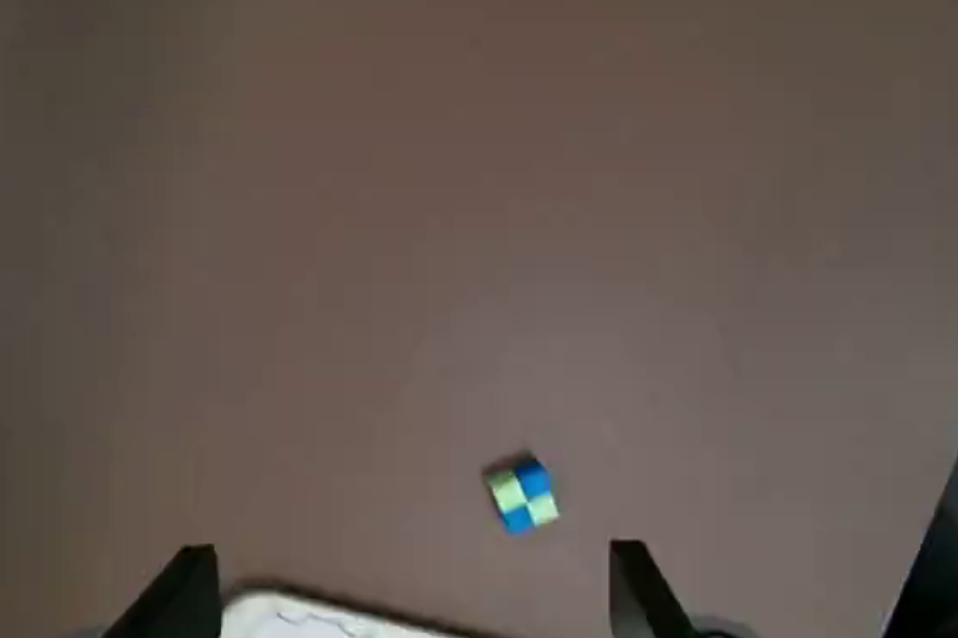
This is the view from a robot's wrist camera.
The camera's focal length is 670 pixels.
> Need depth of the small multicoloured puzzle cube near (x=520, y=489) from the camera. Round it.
0.48 metres.
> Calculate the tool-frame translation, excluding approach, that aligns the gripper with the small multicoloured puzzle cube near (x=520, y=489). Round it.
Right 0.05 metres, then down 0.11 metres.
